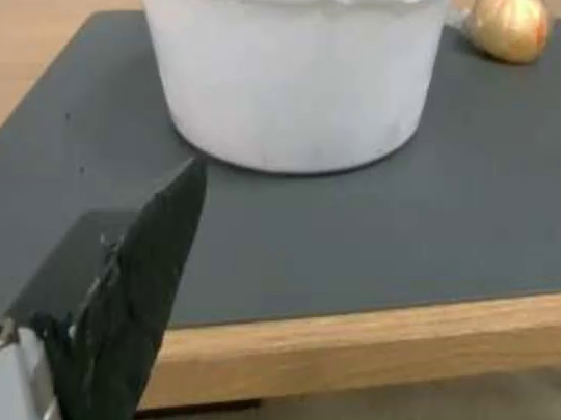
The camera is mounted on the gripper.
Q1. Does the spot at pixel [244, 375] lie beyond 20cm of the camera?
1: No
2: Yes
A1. 2

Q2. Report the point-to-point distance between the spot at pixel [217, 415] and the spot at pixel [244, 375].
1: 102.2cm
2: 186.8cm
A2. 1

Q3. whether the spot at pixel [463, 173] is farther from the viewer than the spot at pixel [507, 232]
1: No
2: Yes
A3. 2

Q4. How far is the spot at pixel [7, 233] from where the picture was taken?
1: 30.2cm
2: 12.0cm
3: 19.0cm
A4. 1

